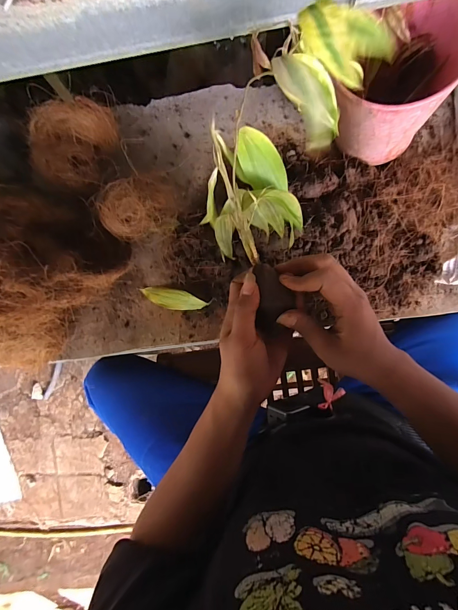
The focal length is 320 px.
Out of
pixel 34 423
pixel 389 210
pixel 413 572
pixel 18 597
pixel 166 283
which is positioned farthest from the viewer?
pixel 18 597

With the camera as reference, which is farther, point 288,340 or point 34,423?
point 34,423

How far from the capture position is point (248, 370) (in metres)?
0.299

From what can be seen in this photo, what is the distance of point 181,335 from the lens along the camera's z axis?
1.646ft

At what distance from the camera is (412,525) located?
23.1cm

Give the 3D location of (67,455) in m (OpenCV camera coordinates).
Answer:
(-0.585, 0.552, 1.155)

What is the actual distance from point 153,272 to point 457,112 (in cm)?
51.6

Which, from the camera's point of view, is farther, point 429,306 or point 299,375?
point 429,306

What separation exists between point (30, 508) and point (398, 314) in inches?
56.88

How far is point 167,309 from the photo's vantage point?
507 mm

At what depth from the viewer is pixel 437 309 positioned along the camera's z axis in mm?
459

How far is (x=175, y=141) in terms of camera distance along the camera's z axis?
54.1 centimetres

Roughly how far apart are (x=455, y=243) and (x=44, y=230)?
0.583 m

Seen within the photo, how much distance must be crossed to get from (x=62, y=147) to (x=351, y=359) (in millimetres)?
480

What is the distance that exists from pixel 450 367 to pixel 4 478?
1.540 metres

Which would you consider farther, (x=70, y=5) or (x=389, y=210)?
(x=389, y=210)

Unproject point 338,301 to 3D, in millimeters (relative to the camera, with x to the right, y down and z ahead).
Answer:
(102, -2, 293)

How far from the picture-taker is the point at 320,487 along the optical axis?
0.315 meters

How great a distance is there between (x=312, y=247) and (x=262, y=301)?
19.3cm

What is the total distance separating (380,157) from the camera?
0.459m

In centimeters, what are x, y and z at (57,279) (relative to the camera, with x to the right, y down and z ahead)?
(-22.3, -3.2, 43.3)

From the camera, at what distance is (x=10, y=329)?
0.457 metres

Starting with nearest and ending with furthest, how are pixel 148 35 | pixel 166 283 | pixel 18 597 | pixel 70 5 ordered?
pixel 70 5 → pixel 148 35 → pixel 166 283 → pixel 18 597
